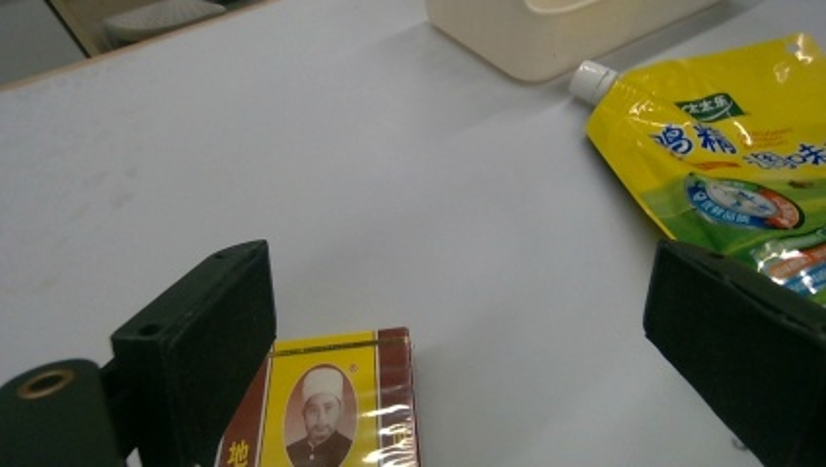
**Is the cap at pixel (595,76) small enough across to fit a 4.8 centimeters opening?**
Yes.

